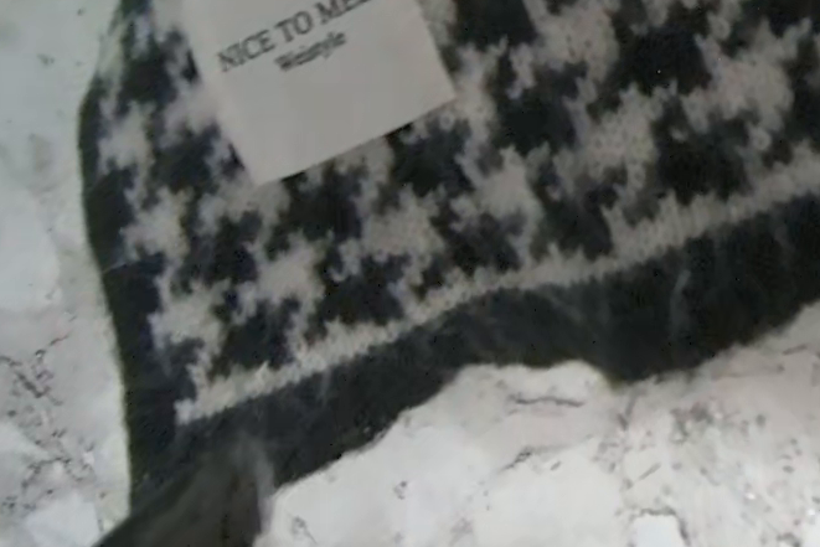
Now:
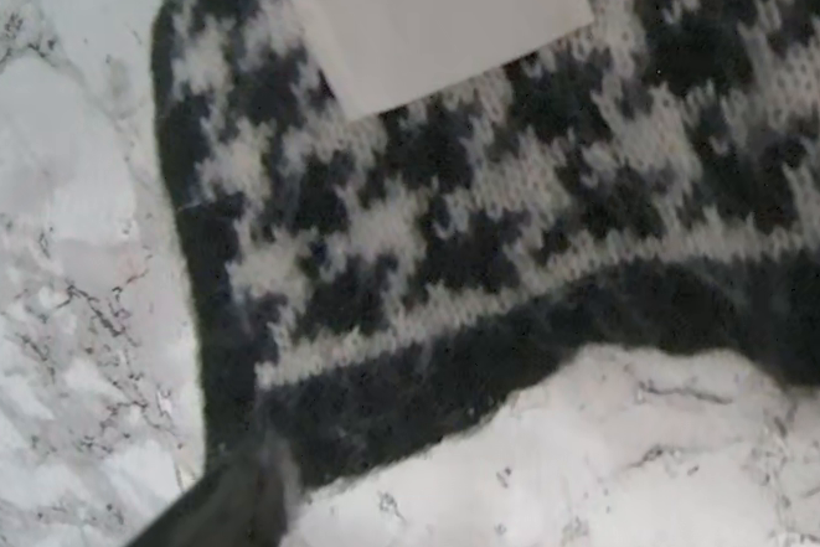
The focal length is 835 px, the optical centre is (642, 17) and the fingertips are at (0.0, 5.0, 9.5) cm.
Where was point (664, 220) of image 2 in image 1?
[519, 255]
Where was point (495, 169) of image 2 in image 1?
[380, 220]
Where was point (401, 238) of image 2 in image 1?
[302, 283]
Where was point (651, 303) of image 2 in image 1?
[513, 325]
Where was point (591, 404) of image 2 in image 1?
[472, 418]
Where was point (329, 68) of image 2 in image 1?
[238, 142]
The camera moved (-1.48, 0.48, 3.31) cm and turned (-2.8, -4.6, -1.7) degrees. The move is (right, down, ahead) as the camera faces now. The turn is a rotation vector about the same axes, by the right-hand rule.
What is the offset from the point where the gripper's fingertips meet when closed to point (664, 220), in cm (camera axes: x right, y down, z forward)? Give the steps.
In image 1: (519, 255)
Lens distortion: small
With the camera's turn undone = (519, 255) rotated by (2.8, 4.6, 1.7) degrees = (582, 207)
Shift in x = 582 - 664 = -82 px
Pixels from centre = 582 - 642 = -60 px
Depth = (focal length * move right - pixels from centre * move ahead) / shift = (835 * (-1.48) - (-60) * 3.31) / (-82) = (-1235.8 - (-198.6)) / (-82) = -1037.2 / (-82) = 12.6 cm
Right of the camera ≈ 0.3 cm
Down from the camera ≈ 2.9 cm
Offset = (right, down, depth) - fingertips = (0.3, 2.9, 12.6) - (0.0, 5.0, 9.5) = (0.3, -2.1, 3.1) cm
Between the fingers? no
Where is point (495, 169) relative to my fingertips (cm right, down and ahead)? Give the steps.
In image 1: (380, 220)
Lens distortion: small
With the camera's turn undone = (380, 220) rotated by (2.8, 4.6, 1.7) degrees = (449, 167)
Shift in x = 449 - 495 = -46 px
Pixels from centre = 449 - 642 = -193 px
Depth = (focal length * move right - pixels from centre * move ahead) / shift = (835 * (-1.48) - (-193) * 3.31) / (-46) = (-1235.8 - (-638.83)) / (-46) = -596.97 / (-46) = 13.0 cm
Right of the camera ≈ -2.3 cm
Down from the camera ≈ 2.2 cm
Offset = (right, down, depth) - fingertips = (-2.3, 2.2, 13.0) - (0.0, 5.0, 9.5) = (-2.3, -2.8, 3.5) cm
Between the fingers? no
